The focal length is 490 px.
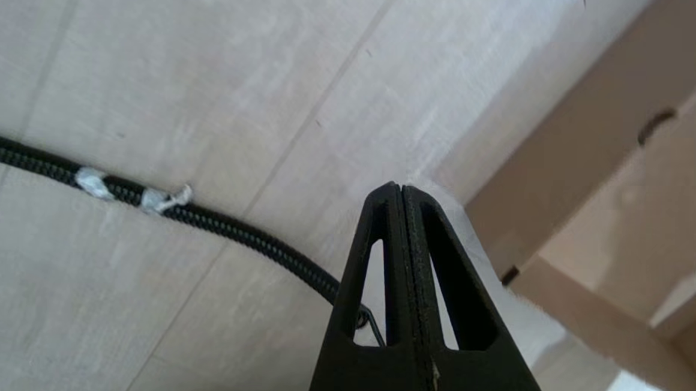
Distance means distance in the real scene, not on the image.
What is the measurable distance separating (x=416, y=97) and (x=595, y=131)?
144 mm

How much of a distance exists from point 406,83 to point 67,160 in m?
0.311

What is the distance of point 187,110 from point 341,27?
0.497ft

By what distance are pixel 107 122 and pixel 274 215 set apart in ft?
0.550

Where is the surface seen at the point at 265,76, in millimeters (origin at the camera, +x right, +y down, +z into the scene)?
(-70, -99, 415)

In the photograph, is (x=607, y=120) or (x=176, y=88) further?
(x=176, y=88)

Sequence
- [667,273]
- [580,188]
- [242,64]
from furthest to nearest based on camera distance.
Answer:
[667,273] → [242,64] → [580,188]

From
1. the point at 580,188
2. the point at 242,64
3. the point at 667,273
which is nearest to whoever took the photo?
the point at 580,188

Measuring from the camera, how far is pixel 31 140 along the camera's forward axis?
17.50 inches

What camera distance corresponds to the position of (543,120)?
0.427 metres

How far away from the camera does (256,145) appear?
1.453 feet

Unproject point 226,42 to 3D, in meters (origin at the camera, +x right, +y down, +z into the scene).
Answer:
(-0.098, -0.124, 0.404)

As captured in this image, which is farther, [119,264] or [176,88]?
[119,264]

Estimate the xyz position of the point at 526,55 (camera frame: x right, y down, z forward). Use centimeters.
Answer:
(14.7, -11.5, 40.3)

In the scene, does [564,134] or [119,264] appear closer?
[564,134]

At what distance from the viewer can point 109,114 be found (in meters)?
0.433

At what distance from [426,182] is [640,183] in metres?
0.203

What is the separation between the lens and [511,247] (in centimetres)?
38.9

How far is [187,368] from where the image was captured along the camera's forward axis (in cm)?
56.6

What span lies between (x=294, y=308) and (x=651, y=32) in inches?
16.14

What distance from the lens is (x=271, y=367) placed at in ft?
1.848

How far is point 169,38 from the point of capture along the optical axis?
40.4 cm

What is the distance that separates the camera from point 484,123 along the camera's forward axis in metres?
0.430
